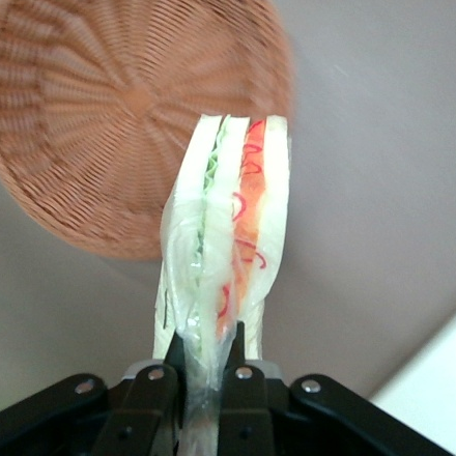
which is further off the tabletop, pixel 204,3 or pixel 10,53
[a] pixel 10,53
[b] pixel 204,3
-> a
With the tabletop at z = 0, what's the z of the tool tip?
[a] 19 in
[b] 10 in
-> b
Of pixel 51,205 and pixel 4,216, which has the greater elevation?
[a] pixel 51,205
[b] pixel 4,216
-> a
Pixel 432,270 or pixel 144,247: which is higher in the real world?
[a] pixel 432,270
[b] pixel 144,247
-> b
